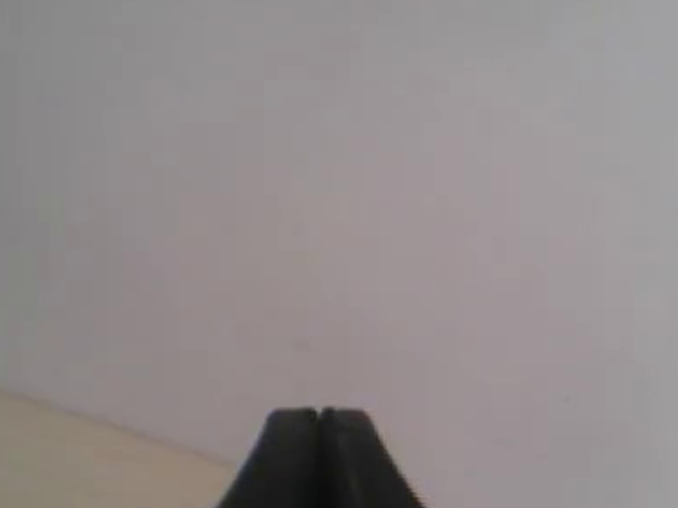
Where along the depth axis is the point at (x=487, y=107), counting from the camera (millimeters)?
668 mm
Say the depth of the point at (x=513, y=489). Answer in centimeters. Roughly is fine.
79 cm
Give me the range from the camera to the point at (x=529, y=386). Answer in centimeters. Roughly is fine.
76 cm
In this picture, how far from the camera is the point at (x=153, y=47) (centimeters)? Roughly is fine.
62 cm
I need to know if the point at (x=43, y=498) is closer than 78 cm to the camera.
yes
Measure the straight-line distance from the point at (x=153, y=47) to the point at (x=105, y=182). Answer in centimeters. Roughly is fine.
11 cm
